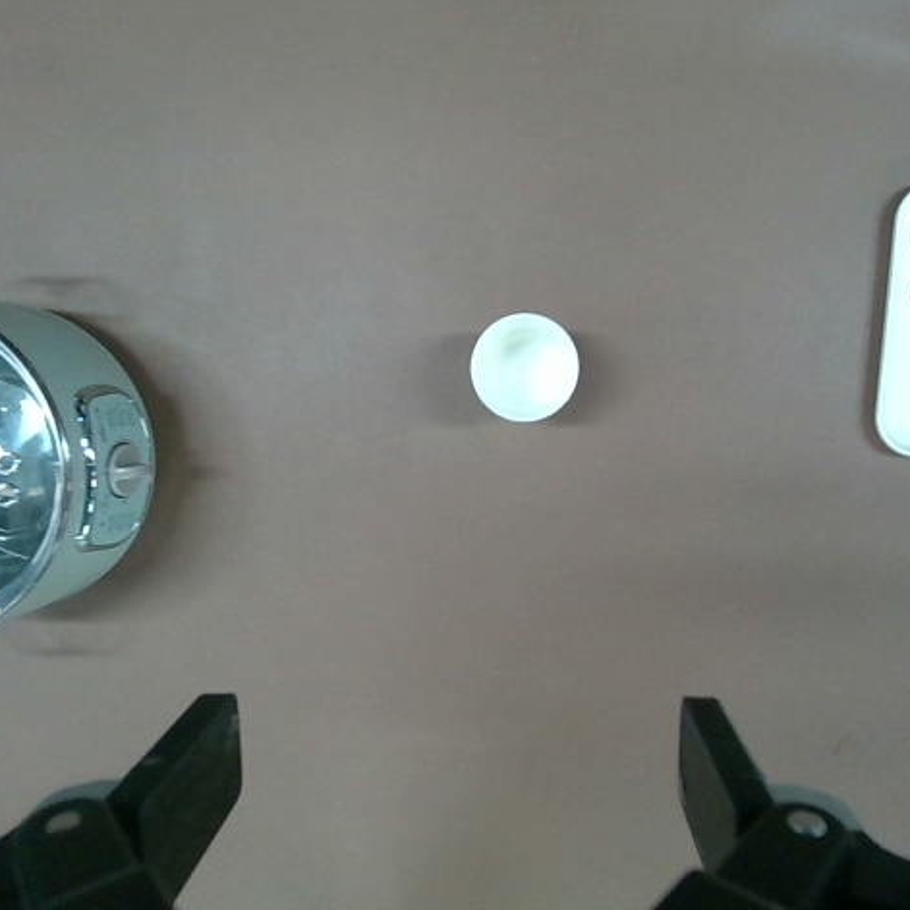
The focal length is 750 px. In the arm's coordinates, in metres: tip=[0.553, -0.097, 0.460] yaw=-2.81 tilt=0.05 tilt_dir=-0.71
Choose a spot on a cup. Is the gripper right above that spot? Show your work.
Cup: at (524, 366)
Going straight down, the gripper lands at: (509, 503)
Error right in the picture ≈ 0.015 m
Error up in the picture ≈ 0.111 m
Picture right, in the arm's axes = (cos(yaw), sin(yaw)) = (cos(-2.81), sin(-2.81)) = (-0.946, -0.326)
Picture up, in the arm's axes = (-sin(yaw), cos(yaw)) = (0.326, -0.946)
Move = error right × picture right + error up × picture up = 0.015 × (-0.946, -0.326) + 0.111 × (0.326, -0.946) = (0.022, -0.110) m
Goal = tip + move = (0.553, -0.097) + (0.022, -0.110) = (0.575, -0.207) m
Distance to move = √(0.022² + (-0.110)²) = 0.112 m
Lined up (within 0.02 m)? 0.112 ≥ 0.02, so no
